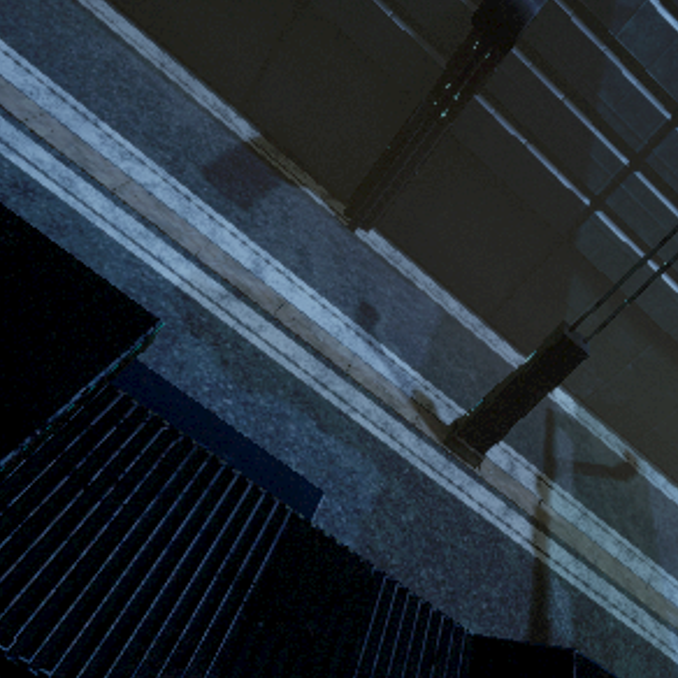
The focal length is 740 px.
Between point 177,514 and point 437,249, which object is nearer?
point 177,514

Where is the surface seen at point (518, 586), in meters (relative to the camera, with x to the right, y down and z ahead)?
(2.44, 3.37, 9.48)

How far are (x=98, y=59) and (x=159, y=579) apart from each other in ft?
39.8

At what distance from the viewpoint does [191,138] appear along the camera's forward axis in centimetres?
1310

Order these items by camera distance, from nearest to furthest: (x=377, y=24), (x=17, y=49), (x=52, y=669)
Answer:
(x=52, y=669), (x=17, y=49), (x=377, y=24)

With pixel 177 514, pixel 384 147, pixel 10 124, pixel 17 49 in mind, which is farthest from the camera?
pixel 384 147

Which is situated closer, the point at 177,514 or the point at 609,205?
the point at 177,514

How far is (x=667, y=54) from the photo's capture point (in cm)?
1243

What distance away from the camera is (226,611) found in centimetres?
240

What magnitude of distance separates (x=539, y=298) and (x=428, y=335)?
2968 mm

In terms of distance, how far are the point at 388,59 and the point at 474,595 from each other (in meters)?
9.25

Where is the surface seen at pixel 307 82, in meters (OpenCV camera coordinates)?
(-0.43, -4.36, 14.46)

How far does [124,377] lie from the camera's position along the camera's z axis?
10.1 ft

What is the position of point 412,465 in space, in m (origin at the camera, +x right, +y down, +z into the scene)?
(1.02, 1.78, 10.08)

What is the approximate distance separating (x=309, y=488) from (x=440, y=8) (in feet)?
38.4

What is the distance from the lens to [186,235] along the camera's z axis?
35.7 feet

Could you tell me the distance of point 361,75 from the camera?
14.1 meters

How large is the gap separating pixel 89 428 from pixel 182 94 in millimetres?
12275

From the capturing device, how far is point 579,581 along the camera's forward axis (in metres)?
10.4

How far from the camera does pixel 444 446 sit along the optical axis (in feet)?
35.7

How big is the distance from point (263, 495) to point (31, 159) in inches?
328

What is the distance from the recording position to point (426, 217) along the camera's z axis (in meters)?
14.8

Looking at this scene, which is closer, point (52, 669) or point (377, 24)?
point (52, 669)
